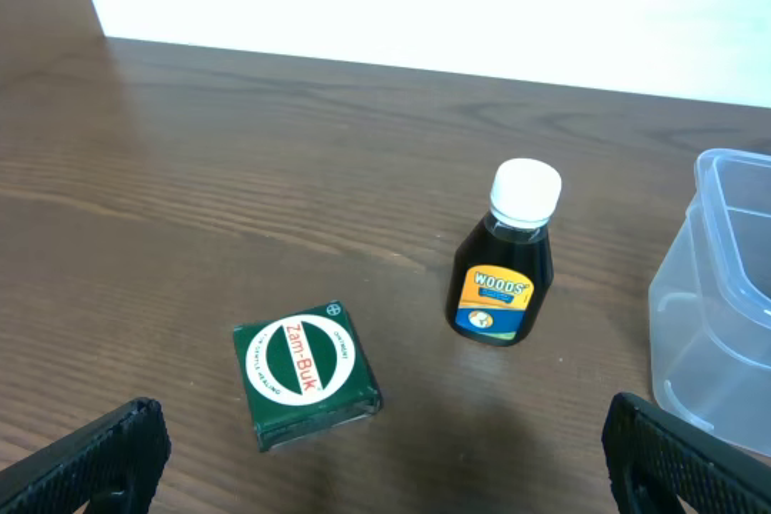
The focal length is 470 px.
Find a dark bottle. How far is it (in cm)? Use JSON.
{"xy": [503, 259], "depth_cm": 23.6}
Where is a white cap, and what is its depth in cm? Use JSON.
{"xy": [528, 180], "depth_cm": 21.5}
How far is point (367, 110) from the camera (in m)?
0.501
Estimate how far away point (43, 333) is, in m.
0.282
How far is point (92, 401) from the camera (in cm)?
25.0
